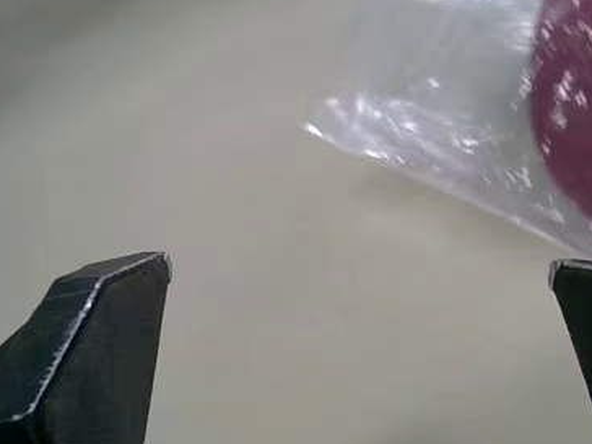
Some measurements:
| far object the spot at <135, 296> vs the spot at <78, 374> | The spot at <135, 296>. |
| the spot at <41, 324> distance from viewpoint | 2.7 inches. |
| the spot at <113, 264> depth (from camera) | 3.5 inches. |
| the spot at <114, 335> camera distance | 3.0 inches. |
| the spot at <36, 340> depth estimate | 2.6 inches. |
